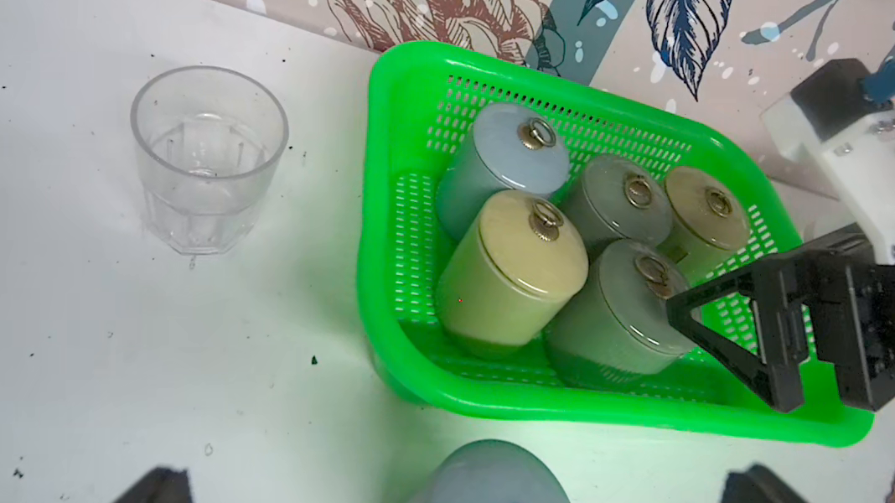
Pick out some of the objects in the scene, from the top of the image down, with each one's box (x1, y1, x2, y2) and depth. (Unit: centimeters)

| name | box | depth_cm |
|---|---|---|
| green plastic basket | [358, 43, 872, 446] | 43.4 |
| clear plastic cup | [131, 66, 288, 255] | 32.8 |
| blue-grey canister | [437, 102, 570, 241] | 39.4 |
| beige canister | [659, 166, 750, 283] | 43.0 |
| beige canister | [436, 190, 587, 359] | 33.8 |

